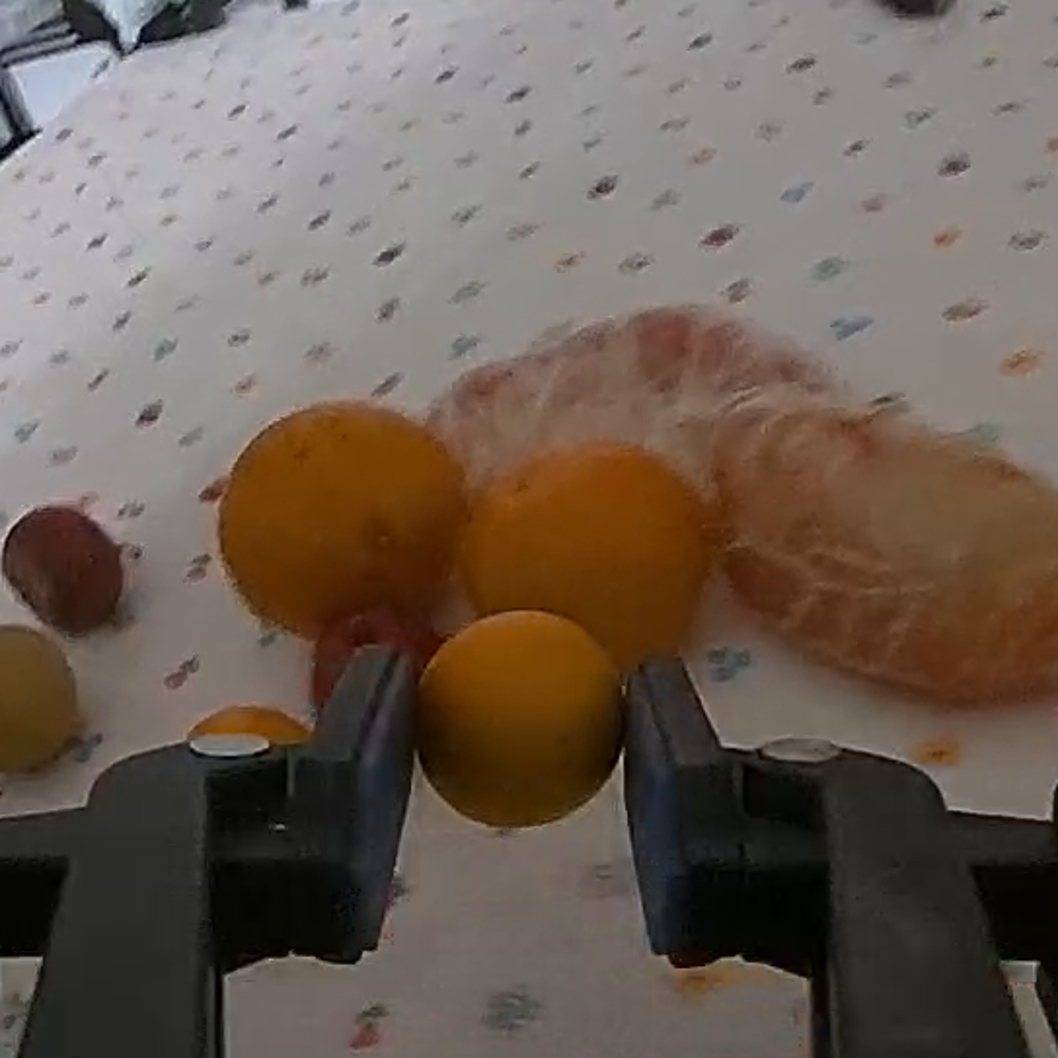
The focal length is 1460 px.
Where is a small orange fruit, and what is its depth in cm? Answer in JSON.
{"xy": [601, 540], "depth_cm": 21.4}
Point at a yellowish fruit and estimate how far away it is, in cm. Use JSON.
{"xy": [4, 688], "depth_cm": 24.1}
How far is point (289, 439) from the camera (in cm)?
24.2
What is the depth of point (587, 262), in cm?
33.7
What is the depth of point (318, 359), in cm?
33.8
